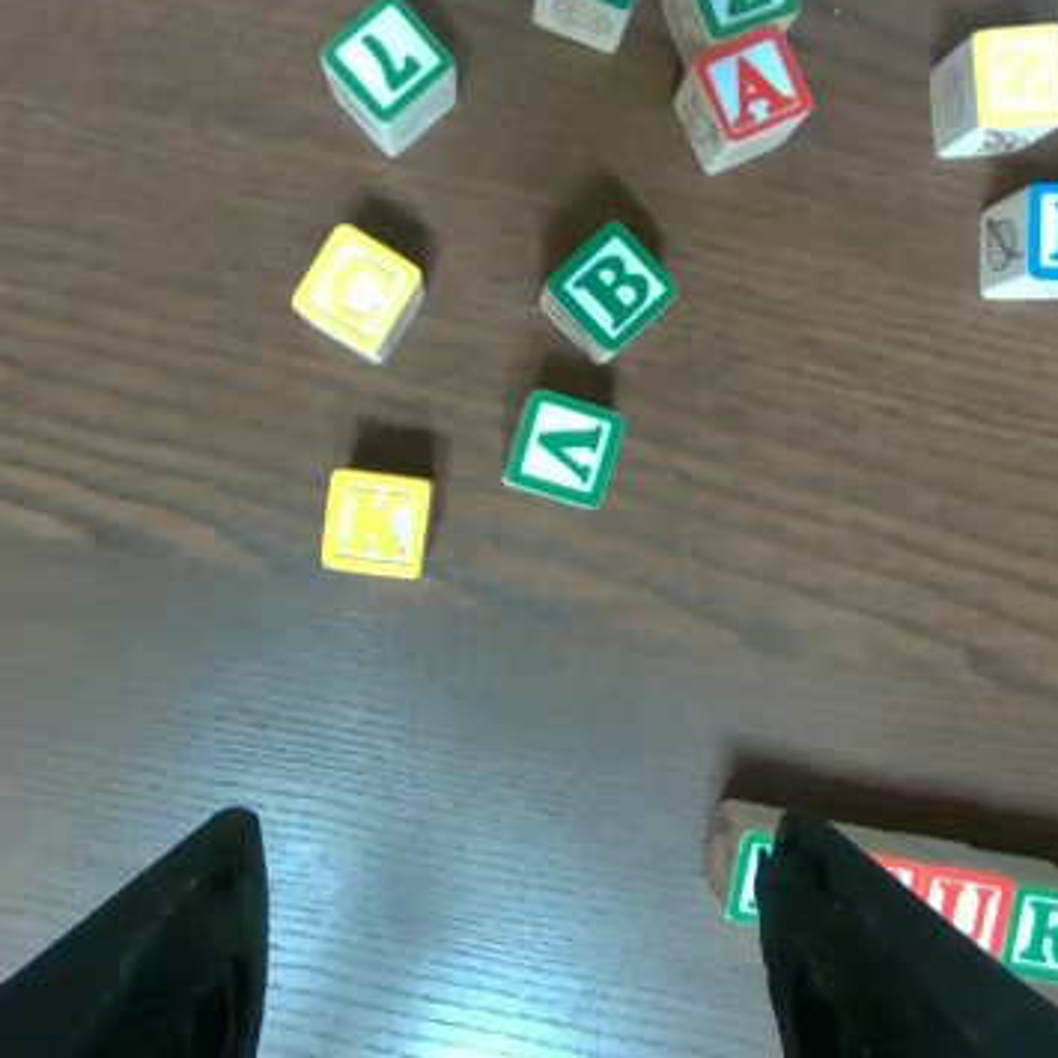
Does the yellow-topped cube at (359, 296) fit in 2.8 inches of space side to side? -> yes
